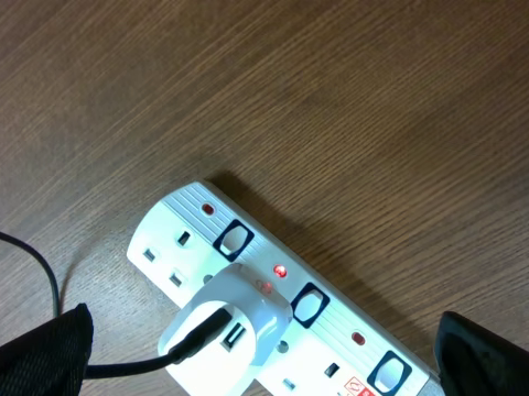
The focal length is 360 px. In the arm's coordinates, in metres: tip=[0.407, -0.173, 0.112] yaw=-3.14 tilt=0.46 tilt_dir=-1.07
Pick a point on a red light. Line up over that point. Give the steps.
Red light: pixel (281, 271)
Spot straight below the gripper: (312, 251)
Offset right in the image ≈ -0.015 m
Offset up in the image ≈ -0.009 m
Image right, in the arm's axes = (cos(yaw), sin(yaw)) = (cos(-3.14), sin(-3.14)) = (-1.000, -0.002)
Image up, in the arm's axes = (-sin(yaw), cos(yaw)) = (0.002, -1.000)
Move = offset right * image right + offset up * image up = -0.015 * (-1.000, -0.002) + (-0.009) * (0.002, -1.000) = (0.015, 0.009) m
Target = tip + move = (0.407, -0.173) + (0.015, 0.009) = (0.422, -0.164) m
Distance to move = sqrt(0.015^2 + 0.009^2) = 0.017 m
Lined up to begin with (within 0.02 m)? 0.017 < 0.02, so yes
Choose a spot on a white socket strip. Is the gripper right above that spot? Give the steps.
White socket strip: pixel (320, 363)
Spot straight below the gripper: (312, 251)
Offset right in the image ≈ 0.008 m
Offset up in the image ≈ -0.056 m
Image right, in the arm's axes = (cos(yaw), sin(yaw)) = (cos(-3.14), sin(-3.14)) = (-1.000, -0.002)
Image up, in the arm's axes = (-sin(yaw), cos(yaw)) = (0.002, -1.000)
Move = offset right * image right + offset up * image up = 0.008 * (-1.000, -0.002) + (-0.056) * (0.002, -1.000) = (-0.008, 0.056) m
Target = tip + move = (0.407, -0.173) + (-0.008, 0.056) = (0.399, -0.117) m
Distance to move = sqrt((-0.008)^2 + 0.056^2) = 0.057 m
Lined up (within 0.02 m)? 0.057 >= 0.02, so no
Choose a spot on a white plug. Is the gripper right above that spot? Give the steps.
White plug: pixel (219, 372)
Spot straight below the gripper: (312, 251)
Offset right in the image ≈ -0.036 m
Offset up in the image ≈ -0.049 m
Image right, in the arm's axes = (cos(yaw), sin(yaw)) = (cos(-3.14), sin(-3.14)) = (-1.000, -0.002)
Image up, in the arm's axes = (-sin(yaw), cos(yaw)) = (0.002, -1.000)
Move = offset right * image right + offset up * image up = -0.036 * (-1.000, -0.002) + (-0.049) * (0.002, -1.000) = (0.036, 0.049) m
Target = tip + move = (0.407, -0.173) + (0.036, 0.049) = (0.443, -0.124) m
Distance to move = sqrt(0.036^2 + 0.049^2) = 0.061 m
Lined up (within 0.02 m)? 0.061 >= 0.02, so no
